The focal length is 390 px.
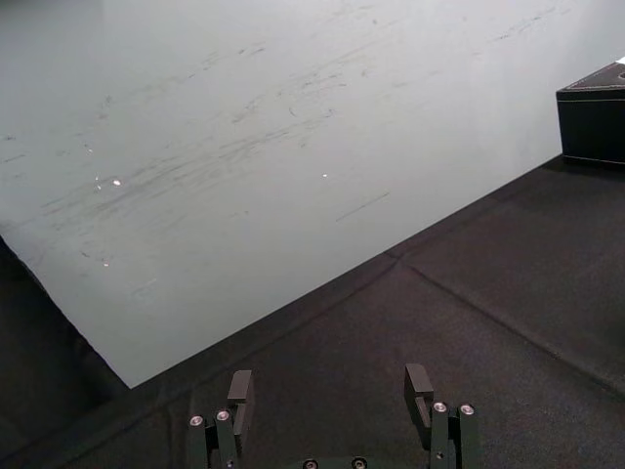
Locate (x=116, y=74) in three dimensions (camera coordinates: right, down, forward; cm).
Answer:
(-31.3, -25.1, 60.3)

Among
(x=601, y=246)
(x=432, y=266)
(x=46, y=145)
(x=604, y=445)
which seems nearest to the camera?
(x=604, y=445)

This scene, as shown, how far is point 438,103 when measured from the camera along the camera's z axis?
684 mm

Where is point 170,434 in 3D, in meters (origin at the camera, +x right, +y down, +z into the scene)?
(-0.155, 0.212, 0.409)

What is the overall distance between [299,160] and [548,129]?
506 mm

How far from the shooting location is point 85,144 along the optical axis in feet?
2.019

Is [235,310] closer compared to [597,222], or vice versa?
[597,222]

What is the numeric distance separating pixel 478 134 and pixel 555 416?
1.899ft

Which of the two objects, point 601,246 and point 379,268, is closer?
point 601,246

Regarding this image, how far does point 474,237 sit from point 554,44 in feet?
1.549

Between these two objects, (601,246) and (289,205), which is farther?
(289,205)

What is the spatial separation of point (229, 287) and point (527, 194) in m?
0.503

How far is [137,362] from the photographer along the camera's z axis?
0.704 m

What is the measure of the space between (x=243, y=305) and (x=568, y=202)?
532 mm

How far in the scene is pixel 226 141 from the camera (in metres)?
0.641

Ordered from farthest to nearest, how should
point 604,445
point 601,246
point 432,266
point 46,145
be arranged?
point 46,145 → point 432,266 → point 601,246 → point 604,445

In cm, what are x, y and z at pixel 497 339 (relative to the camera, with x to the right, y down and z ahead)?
(16.0, 9.2, 33.9)

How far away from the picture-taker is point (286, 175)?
66.8 centimetres

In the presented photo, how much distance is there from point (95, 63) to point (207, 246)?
1.104ft

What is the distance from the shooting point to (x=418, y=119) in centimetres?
68.4

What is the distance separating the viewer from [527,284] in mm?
382

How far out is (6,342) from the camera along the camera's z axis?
1.828ft

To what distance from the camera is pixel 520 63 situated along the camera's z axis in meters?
0.699
